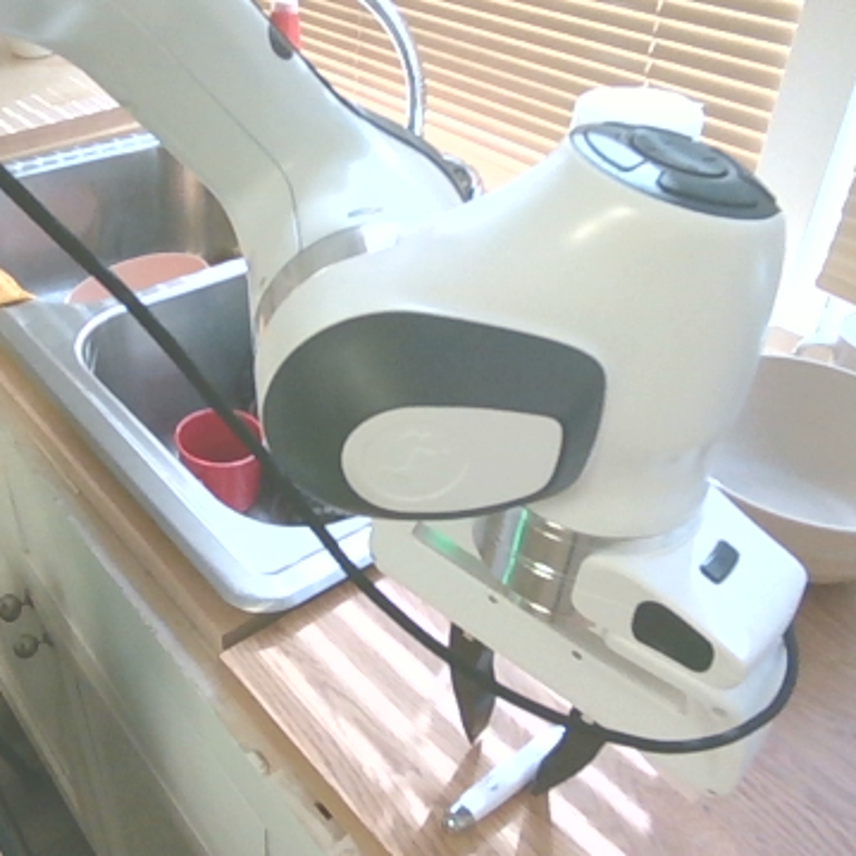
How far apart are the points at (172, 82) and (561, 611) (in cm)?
26.0
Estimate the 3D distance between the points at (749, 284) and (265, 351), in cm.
15.4
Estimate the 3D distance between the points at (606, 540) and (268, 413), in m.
0.14
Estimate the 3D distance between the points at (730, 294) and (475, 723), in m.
0.30
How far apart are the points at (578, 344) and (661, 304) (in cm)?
2.8
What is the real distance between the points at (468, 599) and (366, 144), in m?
0.22
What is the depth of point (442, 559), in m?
0.45
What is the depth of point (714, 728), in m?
0.37
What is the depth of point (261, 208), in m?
0.38
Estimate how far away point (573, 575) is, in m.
0.36
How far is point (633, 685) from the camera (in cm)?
39.5
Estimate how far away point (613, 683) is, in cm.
40.2
